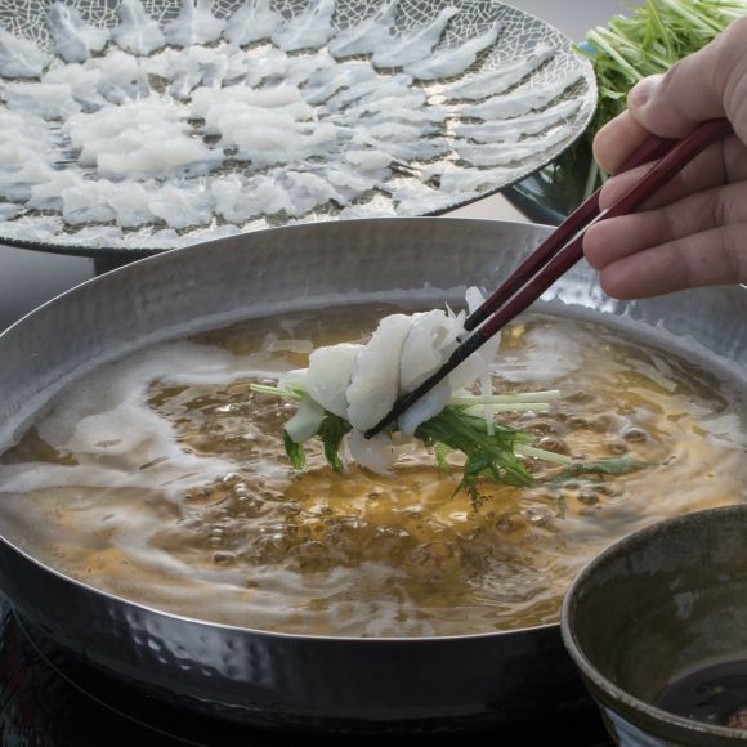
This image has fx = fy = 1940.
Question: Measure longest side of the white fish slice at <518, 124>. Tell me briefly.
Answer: Around 2.6 inches long.

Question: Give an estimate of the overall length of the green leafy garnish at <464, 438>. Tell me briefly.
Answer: Around 5.7 inches, longest side.

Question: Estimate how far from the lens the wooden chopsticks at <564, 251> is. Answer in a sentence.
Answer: It's about 27.0 inches away.

